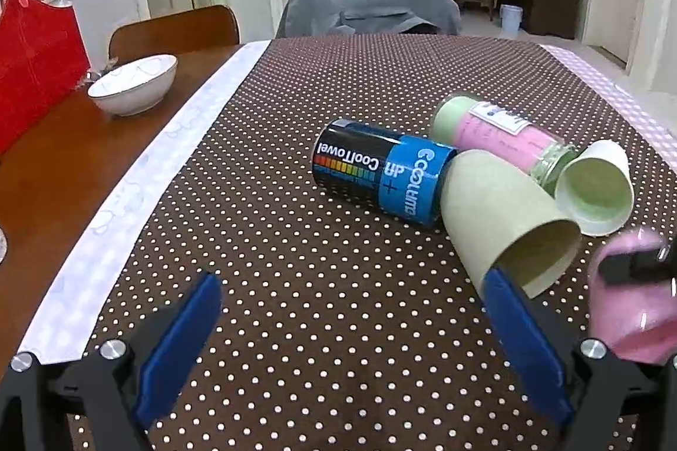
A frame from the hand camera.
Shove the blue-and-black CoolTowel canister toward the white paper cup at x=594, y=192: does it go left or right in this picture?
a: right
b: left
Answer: a
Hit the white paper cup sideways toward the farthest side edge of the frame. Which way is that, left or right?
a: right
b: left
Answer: b
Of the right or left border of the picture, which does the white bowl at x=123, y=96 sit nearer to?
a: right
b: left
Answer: b
